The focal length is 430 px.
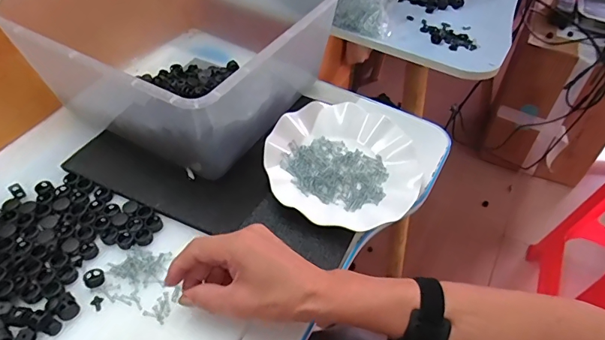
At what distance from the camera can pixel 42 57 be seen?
479 millimetres

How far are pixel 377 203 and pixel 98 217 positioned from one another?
301mm

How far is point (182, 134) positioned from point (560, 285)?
121.5cm

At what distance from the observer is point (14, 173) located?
1.691 ft

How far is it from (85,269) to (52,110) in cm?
24.5

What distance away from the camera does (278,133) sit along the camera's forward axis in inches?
20.23

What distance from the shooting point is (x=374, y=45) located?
619 mm

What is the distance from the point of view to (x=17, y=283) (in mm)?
425

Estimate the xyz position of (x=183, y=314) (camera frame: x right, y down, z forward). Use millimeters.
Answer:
(-108, 134, 409)

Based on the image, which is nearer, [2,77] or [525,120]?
[2,77]

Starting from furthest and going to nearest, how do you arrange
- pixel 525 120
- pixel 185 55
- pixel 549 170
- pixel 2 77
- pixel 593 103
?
pixel 549 170 > pixel 525 120 > pixel 593 103 > pixel 185 55 > pixel 2 77

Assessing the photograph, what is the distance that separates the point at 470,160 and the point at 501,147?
0.13 meters

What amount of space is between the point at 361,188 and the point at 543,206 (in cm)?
107.3

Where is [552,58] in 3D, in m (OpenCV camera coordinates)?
(0.685, -0.304, 1.104)

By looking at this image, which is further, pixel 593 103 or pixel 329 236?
pixel 593 103

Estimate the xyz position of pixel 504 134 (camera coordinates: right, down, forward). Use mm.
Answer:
(628, -109, 1267)

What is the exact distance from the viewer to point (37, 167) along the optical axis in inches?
20.51

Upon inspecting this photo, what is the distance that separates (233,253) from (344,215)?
147 mm

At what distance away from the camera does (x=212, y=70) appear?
24.64 inches

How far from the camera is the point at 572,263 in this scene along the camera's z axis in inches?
45.71

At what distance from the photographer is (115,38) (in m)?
0.63

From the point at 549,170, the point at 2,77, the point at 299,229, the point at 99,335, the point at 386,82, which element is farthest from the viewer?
the point at 386,82

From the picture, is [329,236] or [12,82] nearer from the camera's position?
[329,236]
